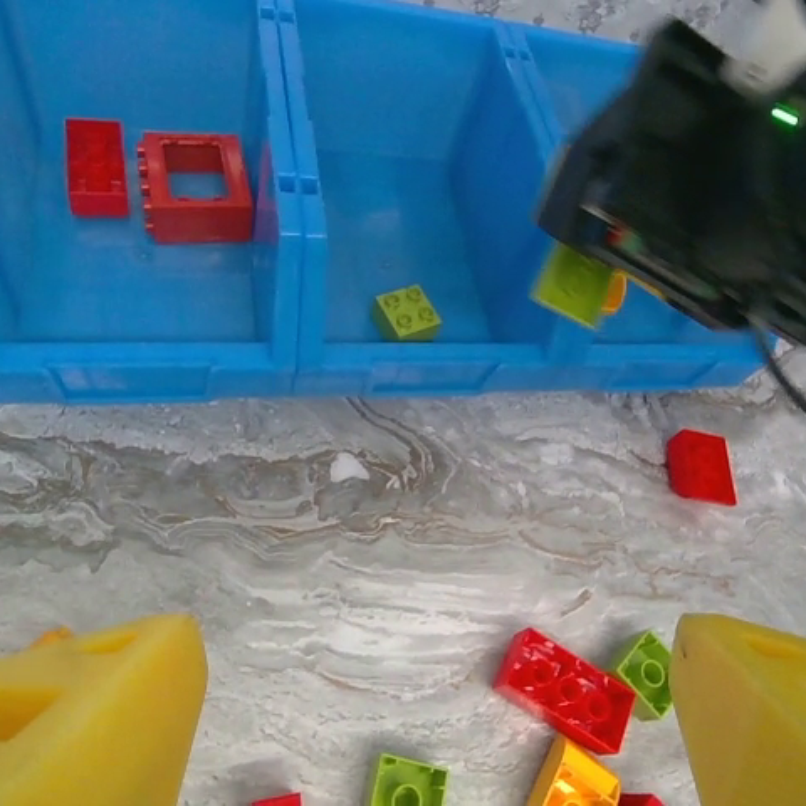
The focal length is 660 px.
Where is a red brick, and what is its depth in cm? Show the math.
Pixel: (96, 165)
Endpoints: (66, 170), (124, 165)
Apparent size = sqrt((124 - 66)**2 + (170 - 165)**2) = 58 px
Real size ~ 3.3 cm
Distance = focal length * real size / apparent size = 660 * 3.3 / 58 = 37.6 cm
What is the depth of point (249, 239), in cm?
42.1
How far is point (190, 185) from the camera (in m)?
0.422
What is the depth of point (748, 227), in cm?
17.8
